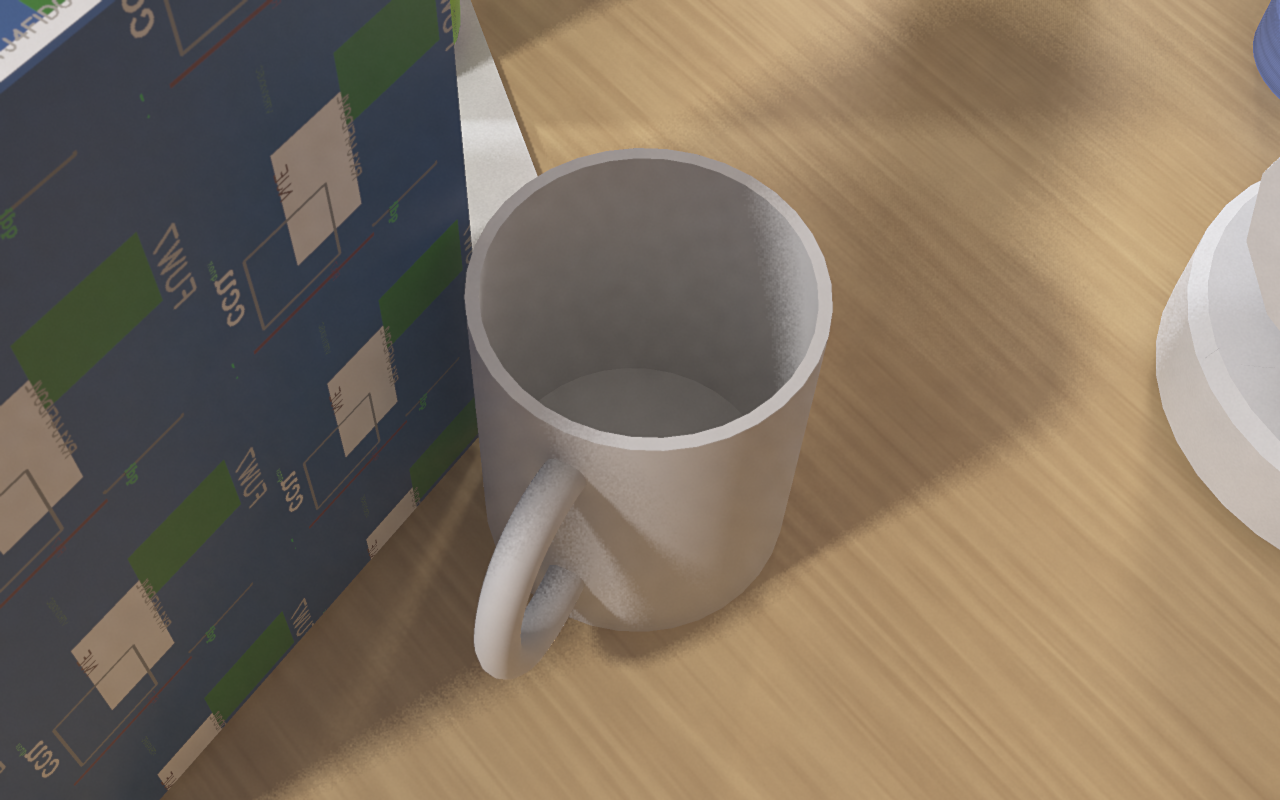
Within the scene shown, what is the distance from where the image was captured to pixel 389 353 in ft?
1.15

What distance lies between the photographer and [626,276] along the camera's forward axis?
40.0cm

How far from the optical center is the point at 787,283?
0.37 metres

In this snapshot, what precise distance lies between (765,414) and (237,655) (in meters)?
0.14

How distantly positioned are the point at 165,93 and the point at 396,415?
0.471ft

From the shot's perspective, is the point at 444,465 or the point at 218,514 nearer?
the point at 218,514

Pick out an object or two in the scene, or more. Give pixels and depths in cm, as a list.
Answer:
- mug (636,349): 42.9 cm

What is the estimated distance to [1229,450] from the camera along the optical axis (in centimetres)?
40.9

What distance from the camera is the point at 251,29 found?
248mm

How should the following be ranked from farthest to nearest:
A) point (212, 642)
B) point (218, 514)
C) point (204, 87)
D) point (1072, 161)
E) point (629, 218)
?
point (1072, 161) > point (629, 218) > point (212, 642) > point (218, 514) > point (204, 87)

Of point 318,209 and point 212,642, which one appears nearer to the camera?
point 318,209

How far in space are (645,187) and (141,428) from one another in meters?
0.14

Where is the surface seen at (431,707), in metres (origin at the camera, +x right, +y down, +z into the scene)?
(-0.051, 0.075, 0.390)

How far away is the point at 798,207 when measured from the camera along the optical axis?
473 millimetres

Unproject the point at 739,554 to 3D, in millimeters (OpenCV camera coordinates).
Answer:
(24, 37, 383)

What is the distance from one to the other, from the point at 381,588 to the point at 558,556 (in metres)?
0.06

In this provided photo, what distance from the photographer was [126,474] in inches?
11.22

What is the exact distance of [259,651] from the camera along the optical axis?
376 mm
